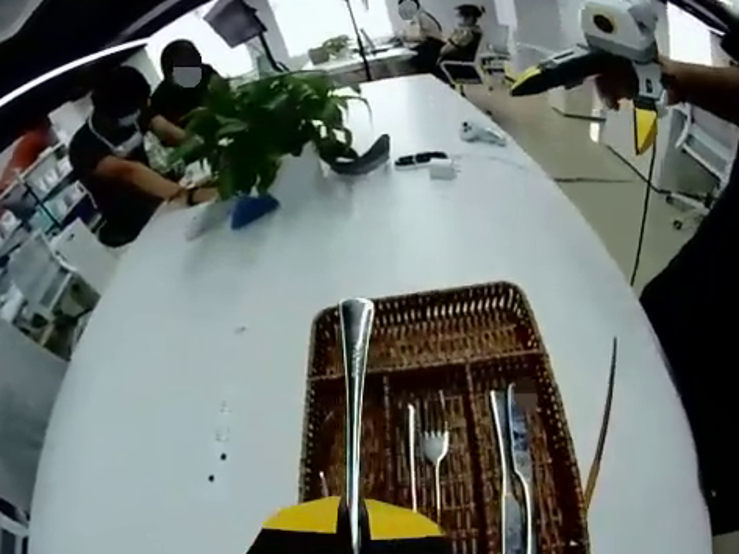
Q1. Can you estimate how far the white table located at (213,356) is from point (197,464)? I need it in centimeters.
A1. 16 centimeters

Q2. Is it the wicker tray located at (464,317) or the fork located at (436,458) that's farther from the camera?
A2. The wicker tray

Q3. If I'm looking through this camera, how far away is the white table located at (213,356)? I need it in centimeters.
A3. 43 centimeters

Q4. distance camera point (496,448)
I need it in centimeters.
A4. 28 centimeters

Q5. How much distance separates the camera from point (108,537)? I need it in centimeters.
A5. 23 centimeters

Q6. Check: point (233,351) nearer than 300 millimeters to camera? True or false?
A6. False

